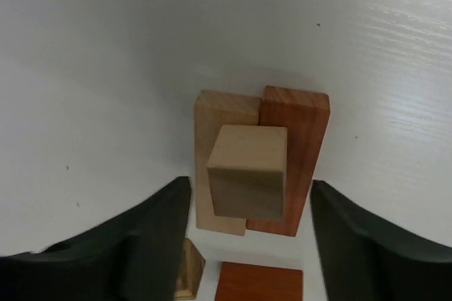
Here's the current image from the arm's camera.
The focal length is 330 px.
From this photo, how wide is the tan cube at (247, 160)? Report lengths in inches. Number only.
1.2
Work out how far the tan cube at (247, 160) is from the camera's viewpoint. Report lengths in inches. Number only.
5.0
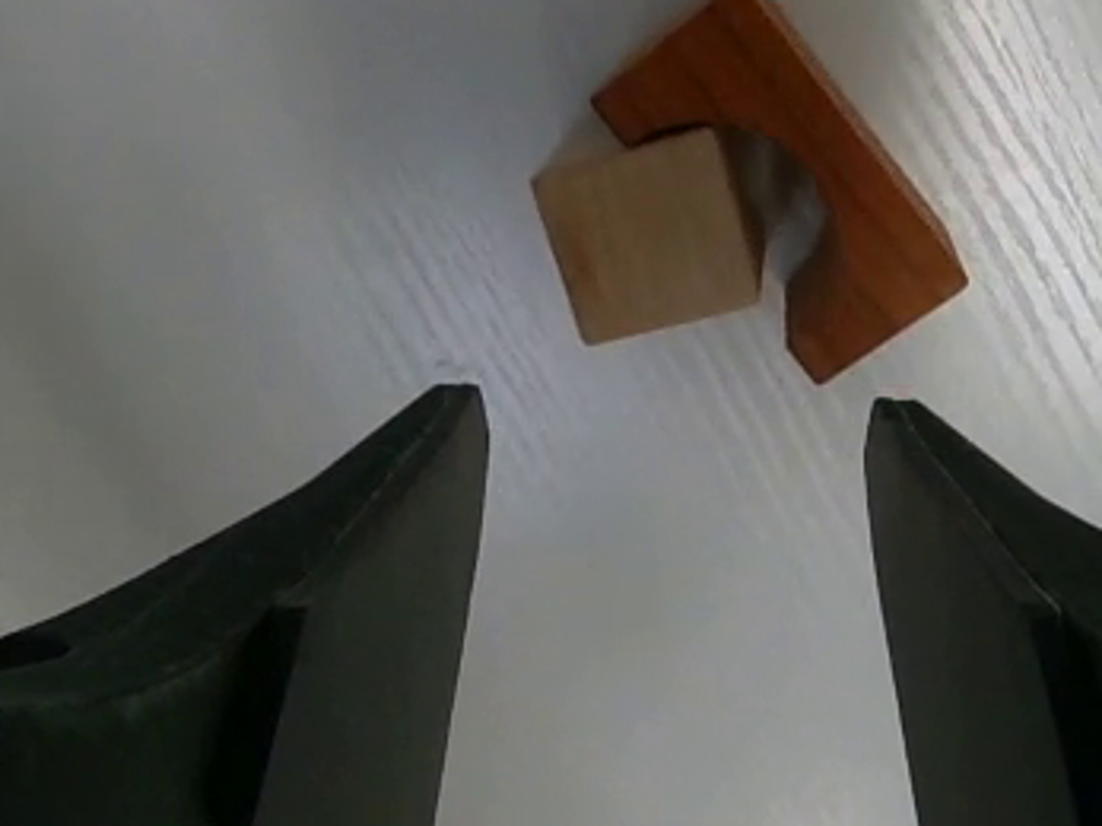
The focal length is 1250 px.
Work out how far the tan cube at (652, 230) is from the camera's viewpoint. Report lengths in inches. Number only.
7.7
